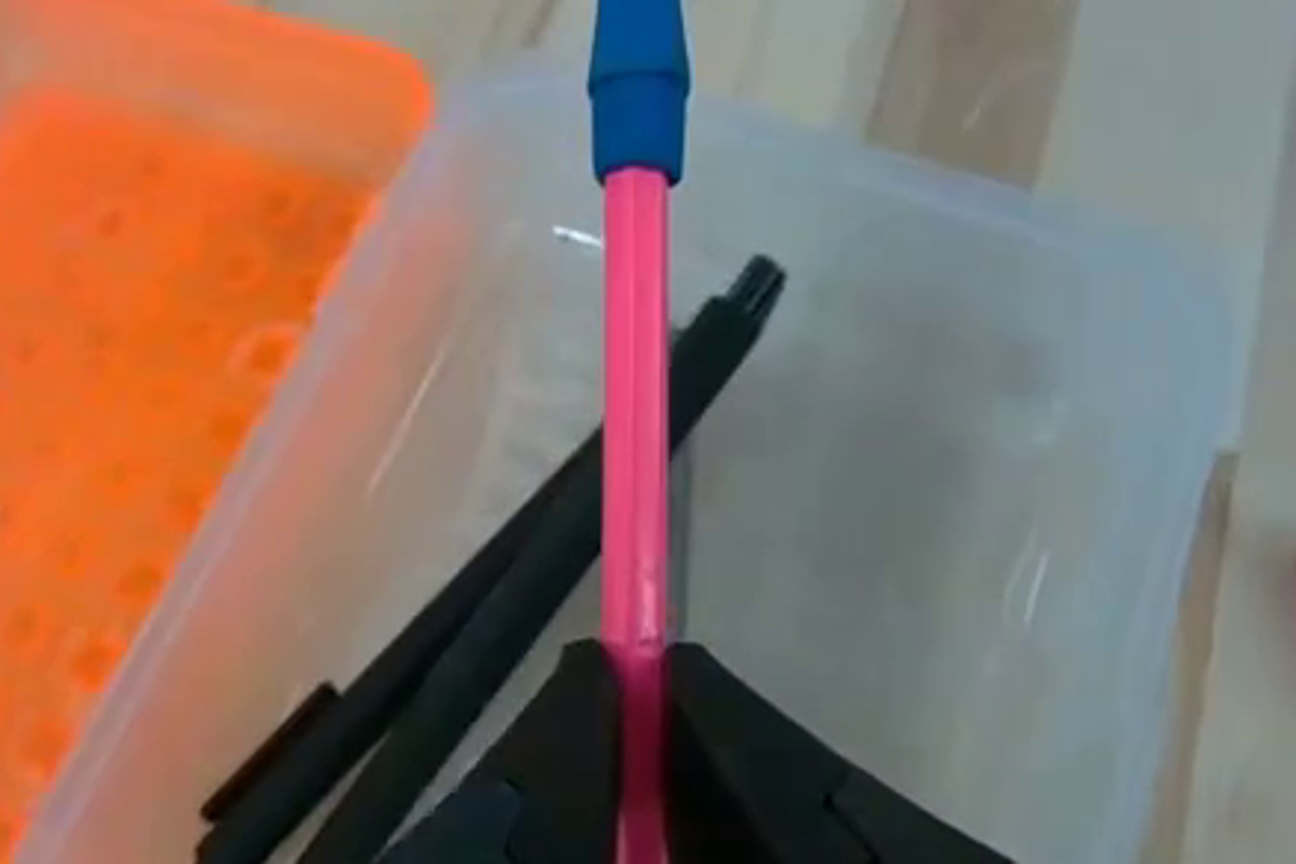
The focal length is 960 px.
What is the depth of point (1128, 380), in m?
0.177
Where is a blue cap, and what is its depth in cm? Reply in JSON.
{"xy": [643, 66], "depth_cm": 10.2}
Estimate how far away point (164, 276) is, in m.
0.204
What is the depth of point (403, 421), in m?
0.178
